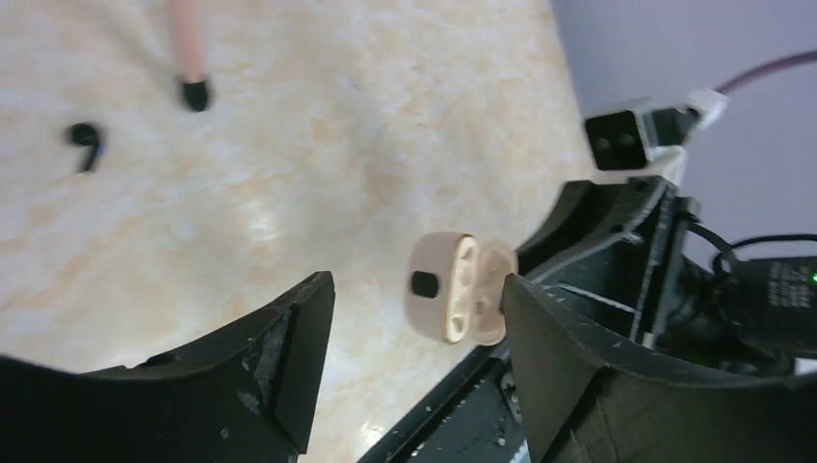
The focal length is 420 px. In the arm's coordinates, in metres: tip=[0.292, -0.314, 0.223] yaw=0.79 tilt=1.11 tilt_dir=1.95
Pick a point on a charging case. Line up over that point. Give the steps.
Charging case: pixel (461, 267)
Going straight down, the gripper lands at: (242, 277)
Gap right in the picture: about 0.046 m
Gap up in the picture: about 0.006 m
Picture right, in the arm's axes = (cos(yaw), sin(yaw)) = (cos(0.79), sin(0.79)) = (0.704, 0.710)
Picture up, in the arm's axes = (-sin(yaw), cos(yaw)) = (-0.710, 0.704)
Move = gap right * picture right + gap up * picture up = 0.046 * (0.704, 0.710) + 0.006 * (-0.710, 0.704) = (0.028, 0.037) m
New position = tip + move = (0.292, -0.314) + (0.028, 0.037) = (0.320, -0.277) m
Distance to move = sqrt(0.028^2 + 0.037^2) = 0.046 m
Already lined up (within 0.02 m)? 0.046 >= 0.02, so no
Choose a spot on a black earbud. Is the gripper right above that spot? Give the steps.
Black earbud: pixel (83, 135)
Going straight down, the gripper lands at: (242, 277)
Gap right in the picture: about -0.100 m
Gap up in the picture: about 0.085 m
Picture right, in the arm's axes = (cos(yaw), sin(yaw)) = (cos(0.79), sin(0.79)) = (0.704, 0.710)
Picture up, in the arm's axes = (-sin(yaw), cos(yaw)) = (-0.710, 0.704)
Move = gap right * picture right + gap up * picture up = -0.100 * (0.704, 0.710) + 0.085 * (-0.710, 0.704) = (-0.131, -0.011) m
New position = tip + move = (0.292, -0.314) + (-0.131, -0.011) = (0.161, -0.325) m
Distance to move = sqrt((-0.131)^2 + (-0.011)^2) = 0.131 m
Lined up (within 0.02 m)? 0.131 >= 0.02, so no
